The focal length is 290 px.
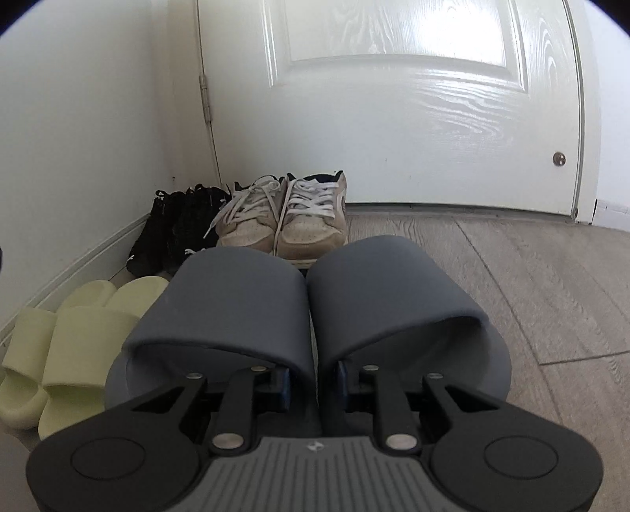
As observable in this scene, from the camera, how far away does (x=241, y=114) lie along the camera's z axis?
0.49m

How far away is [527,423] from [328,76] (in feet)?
1.82

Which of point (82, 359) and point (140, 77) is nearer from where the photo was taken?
point (82, 359)

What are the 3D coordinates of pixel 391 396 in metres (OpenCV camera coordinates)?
(0.021, 0.031, 0.074)

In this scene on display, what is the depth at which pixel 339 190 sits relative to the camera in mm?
426

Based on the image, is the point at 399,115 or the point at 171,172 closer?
the point at 399,115

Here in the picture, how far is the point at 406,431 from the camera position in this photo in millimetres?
58

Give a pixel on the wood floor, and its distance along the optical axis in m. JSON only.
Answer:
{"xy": [531, 284], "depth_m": 0.297}

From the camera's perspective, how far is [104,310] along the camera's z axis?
0.21 meters

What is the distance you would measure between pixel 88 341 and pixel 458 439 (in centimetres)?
26.2

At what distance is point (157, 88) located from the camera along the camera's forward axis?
0.46 m

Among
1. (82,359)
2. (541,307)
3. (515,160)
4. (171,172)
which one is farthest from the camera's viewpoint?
(171,172)

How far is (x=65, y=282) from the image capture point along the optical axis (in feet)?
1.04

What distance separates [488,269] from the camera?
338 millimetres

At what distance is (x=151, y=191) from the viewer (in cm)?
51.8

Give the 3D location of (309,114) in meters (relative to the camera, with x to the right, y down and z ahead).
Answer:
(-0.011, -0.307, 0.477)

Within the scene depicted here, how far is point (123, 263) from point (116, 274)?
0.089 ft

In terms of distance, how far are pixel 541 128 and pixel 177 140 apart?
75.5 centimetres

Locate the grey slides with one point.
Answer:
(315, 299)
